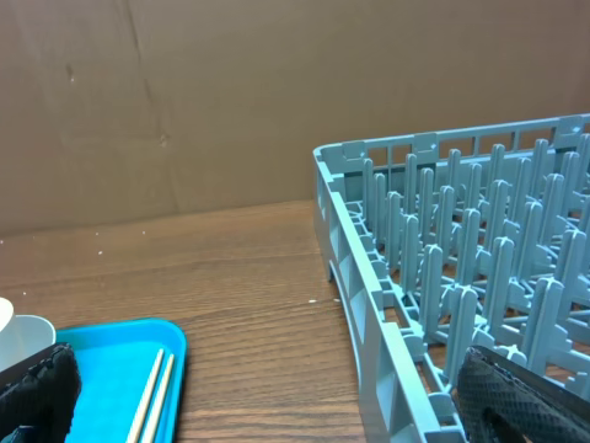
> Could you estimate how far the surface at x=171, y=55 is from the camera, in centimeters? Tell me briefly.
From the lens, the surface at x=171, y=55 is about 52.1 cm away.
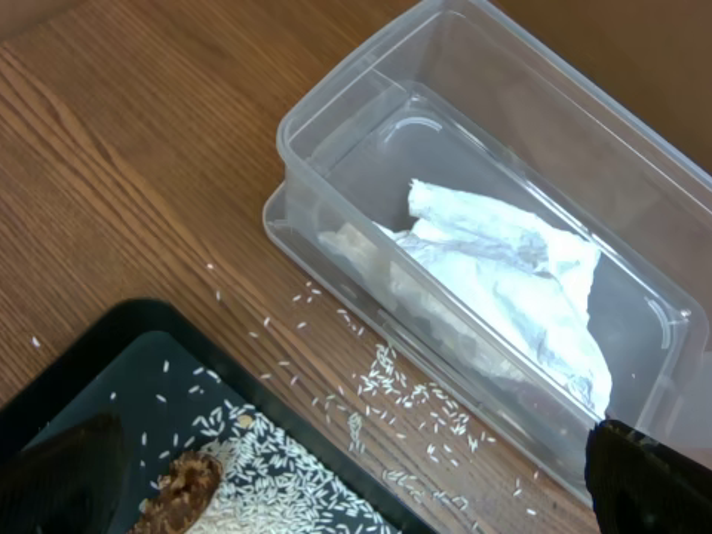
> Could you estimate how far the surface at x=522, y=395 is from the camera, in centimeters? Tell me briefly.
From the lens, the surface at x=522, y=395 is about 29.6 cm away.
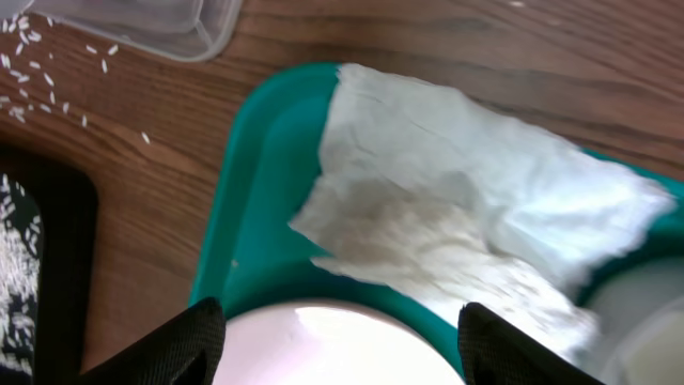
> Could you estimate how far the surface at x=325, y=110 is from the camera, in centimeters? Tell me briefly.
From the lens, the surface at x=325, y=110 is about 17.8 cm away.
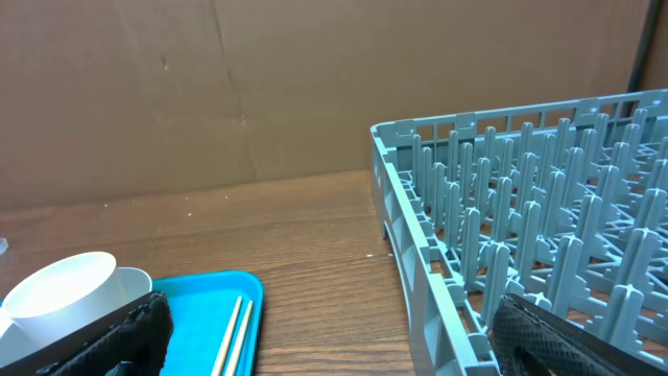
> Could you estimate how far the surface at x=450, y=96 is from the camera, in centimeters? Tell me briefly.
From the lens, the surface at x=450, y=96 is about 57.4 cm away.
